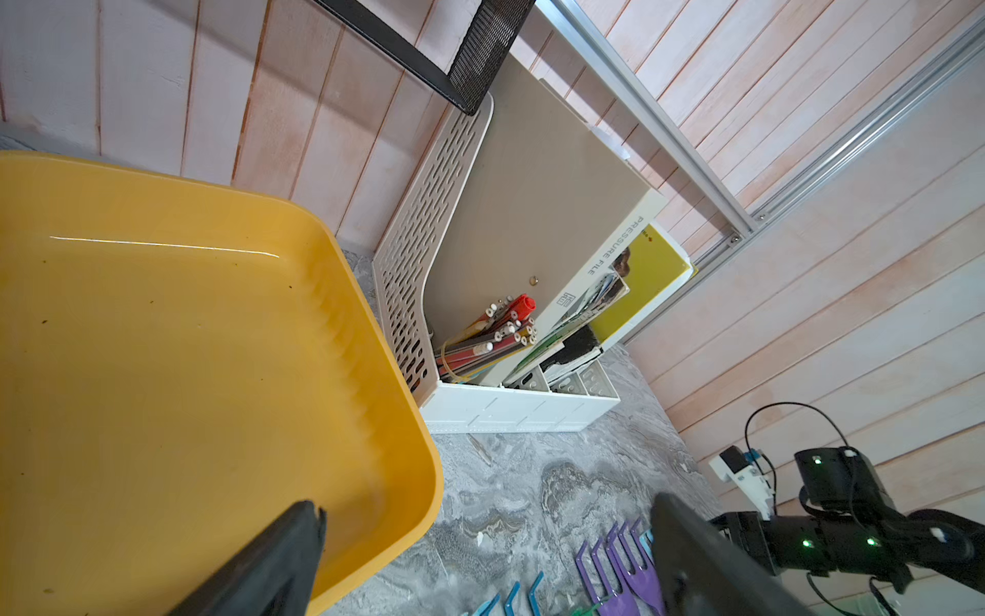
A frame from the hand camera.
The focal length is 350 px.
Sideways adjustment for the file organizer seen at (420, 256) in cm? Just the number. Use signs: + is right.
-7.2
Robot, how far forward along the gripper's pointing direction is the file organizer seen at (420, 256) from your fingertips in cm? Just the number.
31.9
distance left right from fingers to the storage box seen at (159, 347) in cm? Just the number. Positive means right.
-26.4
tcp to the storage box seen at (159, 347) along the approach axis, how far
Answer in cm. Just the number.
17.8
